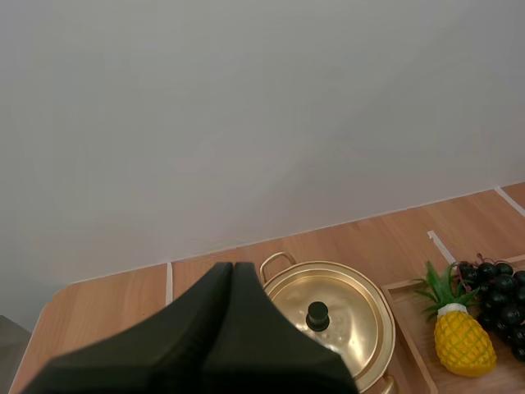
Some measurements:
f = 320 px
> What's the grasp width for the black knob in cm?
2.4 cm
> Let me know the length of the black knob. (in cm)
3.3 cm
> How far from the camera would you say the yellow toy pineapple is in cm?
33.7 cm
> how far the gold pot @ (329, 300) from the black knob @ (317, 320)
(in cm)
4.5 cm
